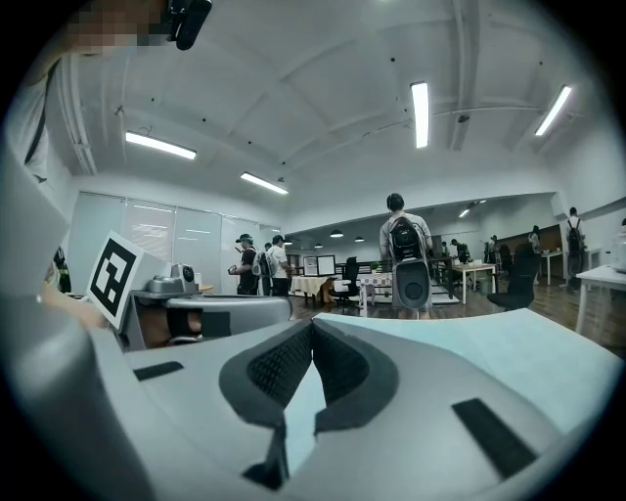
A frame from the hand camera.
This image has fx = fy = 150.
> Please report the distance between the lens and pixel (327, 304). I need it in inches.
137.2 in
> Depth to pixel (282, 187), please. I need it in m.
3.268 m
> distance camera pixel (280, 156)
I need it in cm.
320.4 cm
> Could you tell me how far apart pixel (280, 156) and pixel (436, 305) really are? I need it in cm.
480.9 cm
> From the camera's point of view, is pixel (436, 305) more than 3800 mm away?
no
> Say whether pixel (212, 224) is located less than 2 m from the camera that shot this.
no
